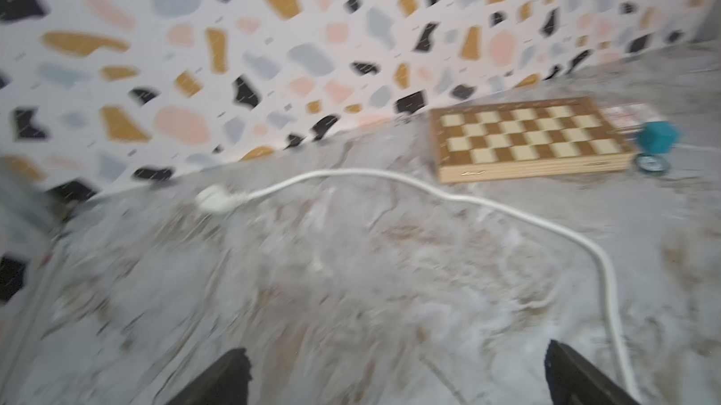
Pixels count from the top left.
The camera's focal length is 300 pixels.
**Which way is the plug at (215, 198), left or right of the gripper jaws?**
left

**i need the depth for the plug at (215, 198)
In centimeters, please. A rough figure will do. Number only.**
37

